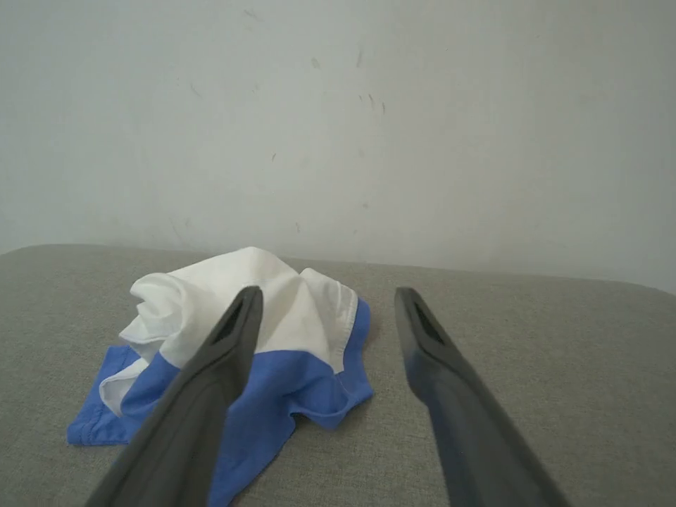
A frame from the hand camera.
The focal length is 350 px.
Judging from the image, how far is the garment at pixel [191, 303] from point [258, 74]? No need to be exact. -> It comes to 417 millimeters.
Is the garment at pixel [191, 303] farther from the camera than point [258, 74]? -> No
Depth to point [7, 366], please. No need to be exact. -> Approximately 318 millimeters.
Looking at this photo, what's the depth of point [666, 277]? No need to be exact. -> About 528 millimeters.
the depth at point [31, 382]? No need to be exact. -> Its depth is about 300 millimeters.
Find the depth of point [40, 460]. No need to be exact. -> Roughly 240 millimeters.
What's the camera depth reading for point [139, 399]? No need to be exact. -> Its depth is about 223 millimeters.
